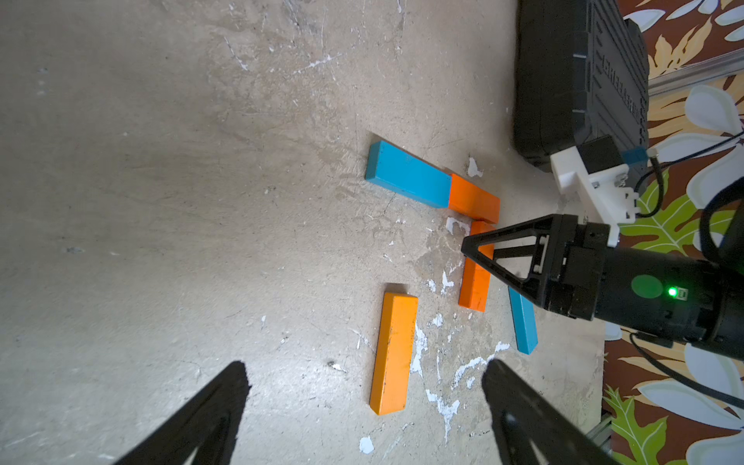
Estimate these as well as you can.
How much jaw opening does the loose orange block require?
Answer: Looks like 3.2 centimetres.
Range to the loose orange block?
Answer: That's 21.2 centimetres.
